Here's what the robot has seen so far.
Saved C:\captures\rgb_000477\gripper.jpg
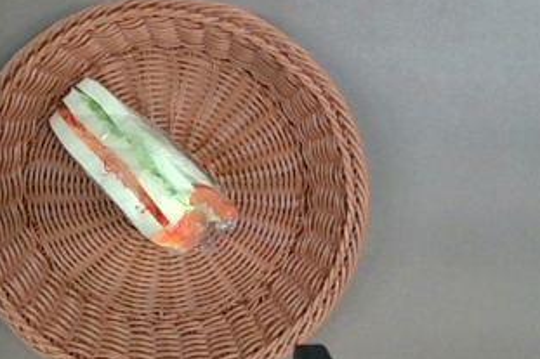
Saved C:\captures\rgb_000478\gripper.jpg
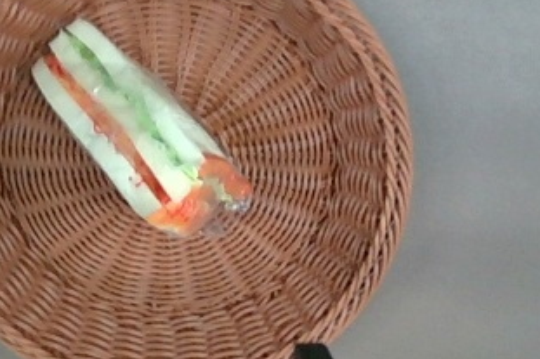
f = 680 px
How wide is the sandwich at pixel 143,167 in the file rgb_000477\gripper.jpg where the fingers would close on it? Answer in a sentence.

The real-world width of the sandwich at pixel 143,167 in the file rgb_000477\gripper.jpg is close to 5.4 centimetres.

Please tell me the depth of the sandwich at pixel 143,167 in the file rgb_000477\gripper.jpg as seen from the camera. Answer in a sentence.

The z-distance from the camera to the sandwich at pixel 143,167 in the file rgb_000477\gripper.jpg is 43.1 centimetres.

